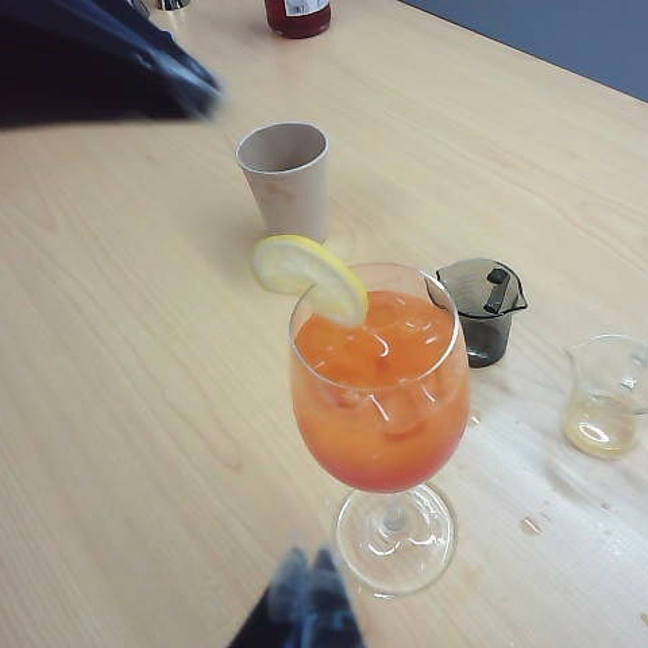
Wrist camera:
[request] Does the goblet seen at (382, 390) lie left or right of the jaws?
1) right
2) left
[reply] 1) right
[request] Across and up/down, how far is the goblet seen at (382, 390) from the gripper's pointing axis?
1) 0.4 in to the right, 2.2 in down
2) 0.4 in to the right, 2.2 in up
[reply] 1) 0.4 in to the right, 2.2 in down
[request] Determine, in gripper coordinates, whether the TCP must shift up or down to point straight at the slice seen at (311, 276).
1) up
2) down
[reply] 2) down
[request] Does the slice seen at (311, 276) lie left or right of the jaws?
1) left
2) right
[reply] 1) left
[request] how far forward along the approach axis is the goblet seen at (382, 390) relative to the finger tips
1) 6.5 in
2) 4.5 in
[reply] 2) 4.5 in
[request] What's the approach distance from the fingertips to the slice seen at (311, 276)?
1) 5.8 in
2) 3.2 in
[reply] 1) 5.8 in
